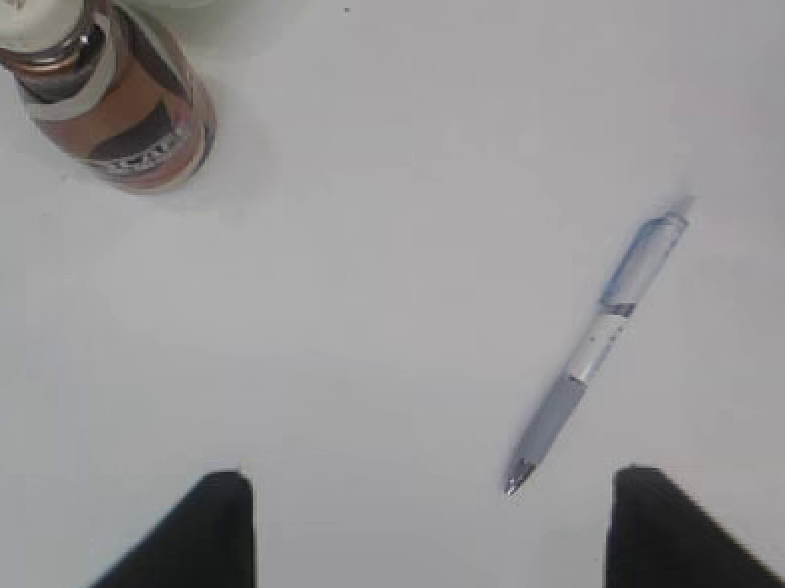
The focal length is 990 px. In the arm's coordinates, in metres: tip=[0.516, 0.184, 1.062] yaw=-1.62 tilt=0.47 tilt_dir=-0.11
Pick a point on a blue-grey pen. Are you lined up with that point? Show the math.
Blue-grey pen: pixel (659, 233)
Going straight down, the gripper lands at: (400, 425)
Gap right in the picture: about 0.110 m
Gap up in the picture: about 0.083 m
Picture right, in the arm's axes = (cos(yaw), sin(yaw)) = (cos(-1.62), sin(-1.62)) = (-0.049, -0.999)
Picture up, in the arm's axes = (-sin(yaw), cos(yaw)) = (0.999, -0.049)
Move = gap right * picture right + gap up * picture up = 0.110 * (-0.049, -0.999) + 0.083 * (0.999, -0.049) = (0.078, -0.114) m
Target = tip + move = (0.516, 0.184) + (0.078, -0.114) = (0.594, 0.070) m
Length of the move = sqrt(0.078^2 + (-0.114)^2) = 0.138 m
Lined up (within 0.02 m)? 0.138 >= 0.02, so no
